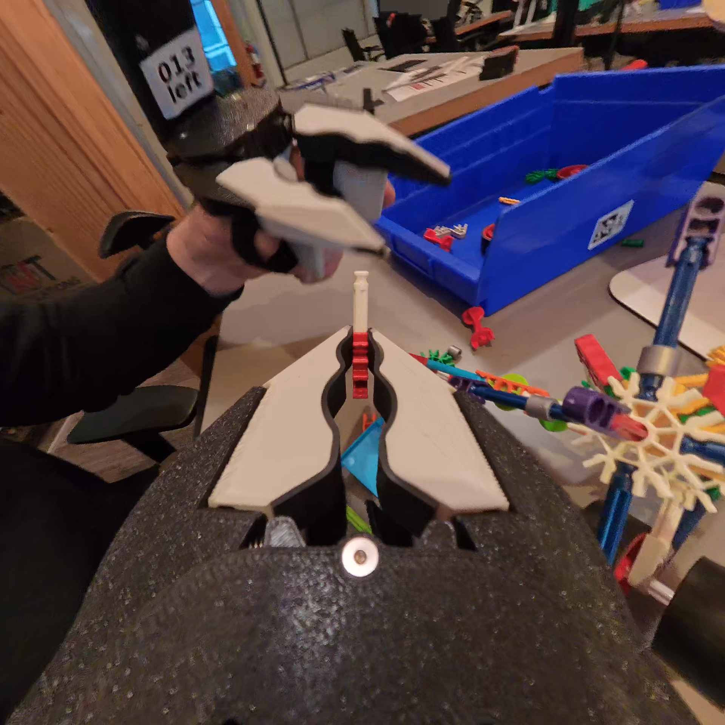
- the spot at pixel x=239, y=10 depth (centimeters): 443
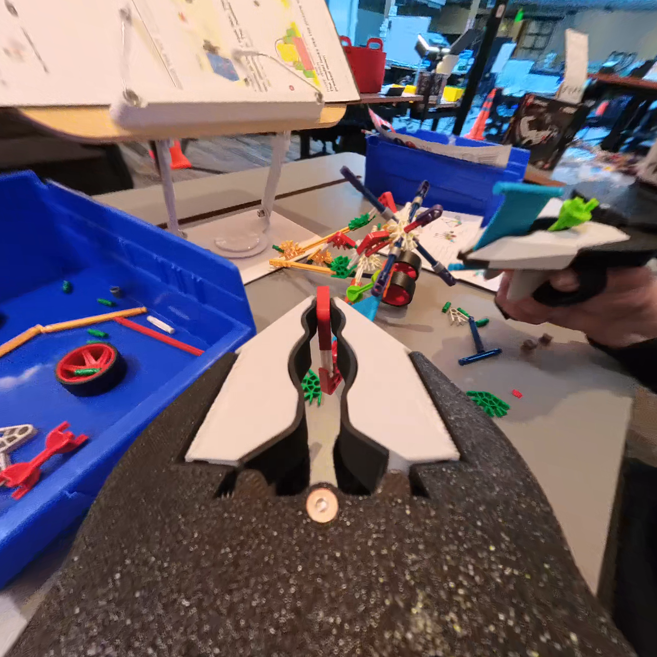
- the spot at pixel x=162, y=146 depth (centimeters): 26
